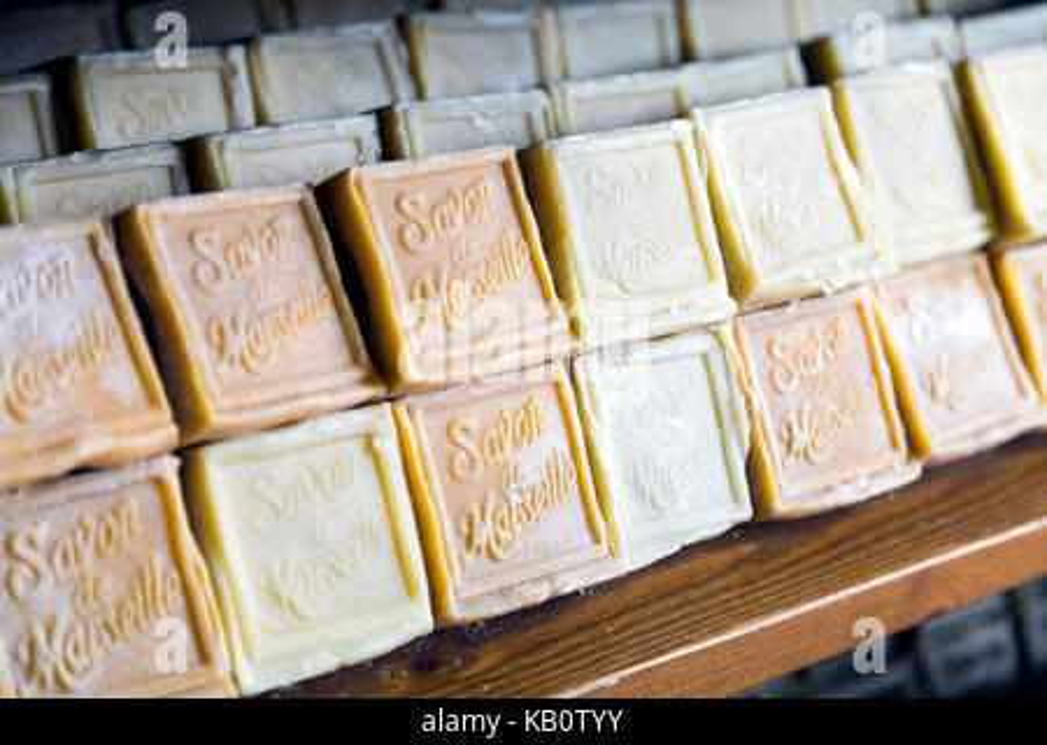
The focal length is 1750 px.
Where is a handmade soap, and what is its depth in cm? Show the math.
Pixel: (310, 545)
Edges: (303, 422), (319, 673)
Size in the image = √((319 − 303)² + (673 − 422)²) = 252 px
Actual size ≈ 7.2 cm
Distance = focal length × actual size ÷ size in the image = 1750 × 7.2 ÷ 252 = 50.0 cm
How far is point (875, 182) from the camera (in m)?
0.600
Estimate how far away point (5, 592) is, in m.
0.459
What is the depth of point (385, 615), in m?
0.506
